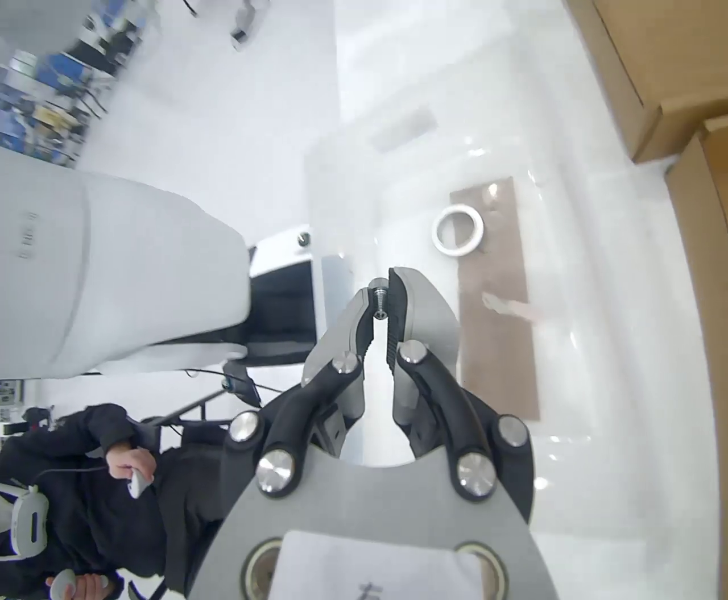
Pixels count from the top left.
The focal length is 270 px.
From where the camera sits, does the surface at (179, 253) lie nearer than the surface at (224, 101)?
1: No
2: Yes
2

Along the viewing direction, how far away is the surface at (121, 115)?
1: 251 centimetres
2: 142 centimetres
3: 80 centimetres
1

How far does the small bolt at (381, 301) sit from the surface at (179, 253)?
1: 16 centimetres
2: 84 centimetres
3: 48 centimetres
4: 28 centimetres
4

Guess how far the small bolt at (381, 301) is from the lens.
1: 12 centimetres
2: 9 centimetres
1

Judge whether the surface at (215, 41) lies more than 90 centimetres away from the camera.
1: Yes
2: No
1

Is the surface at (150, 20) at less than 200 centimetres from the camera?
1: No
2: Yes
1

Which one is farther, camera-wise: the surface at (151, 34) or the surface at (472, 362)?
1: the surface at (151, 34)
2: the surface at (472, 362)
1

